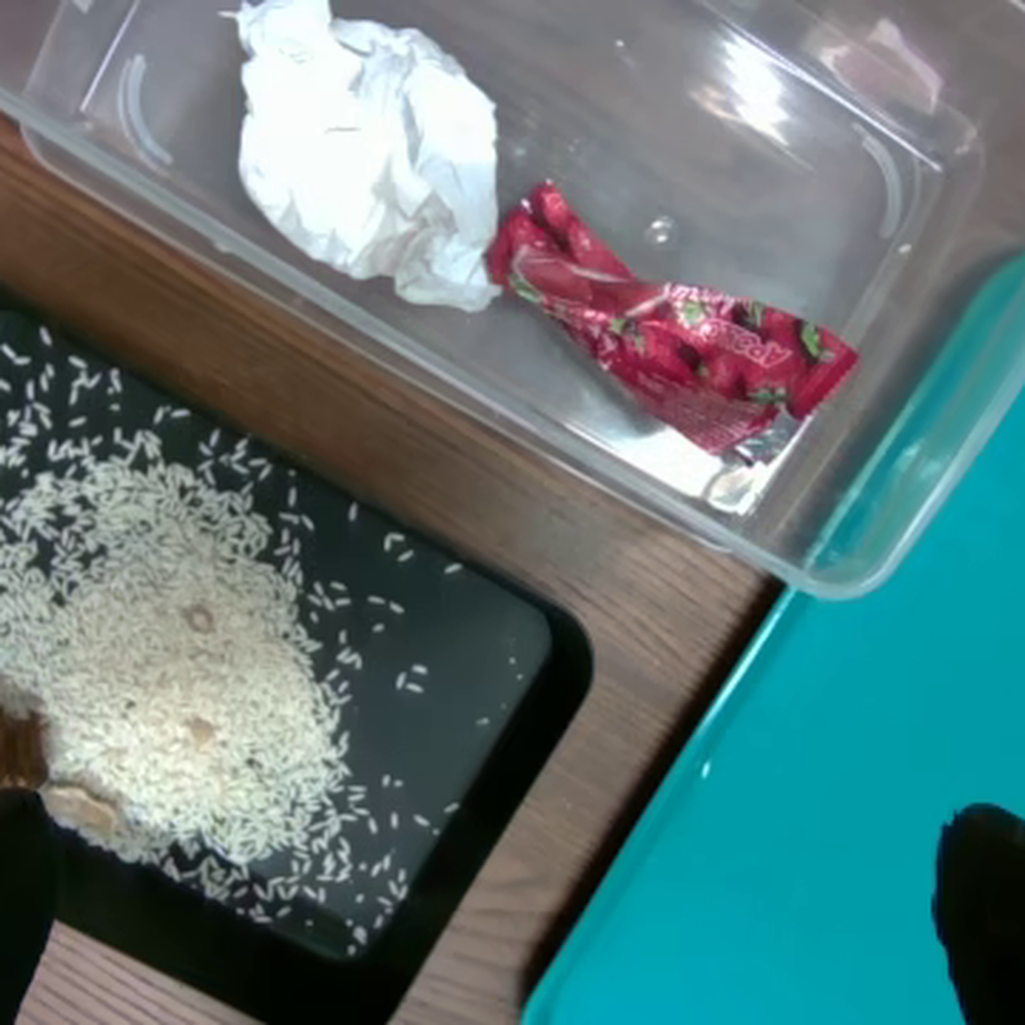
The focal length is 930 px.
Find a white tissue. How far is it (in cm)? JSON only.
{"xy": [368, 143], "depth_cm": 30.5}
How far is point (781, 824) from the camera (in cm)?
37.6
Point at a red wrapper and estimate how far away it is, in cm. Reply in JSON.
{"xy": [721, 360], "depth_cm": 30.8}
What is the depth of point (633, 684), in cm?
37.0
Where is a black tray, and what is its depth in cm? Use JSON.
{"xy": [462, 738], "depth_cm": 36.5}
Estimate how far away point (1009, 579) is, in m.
0.373
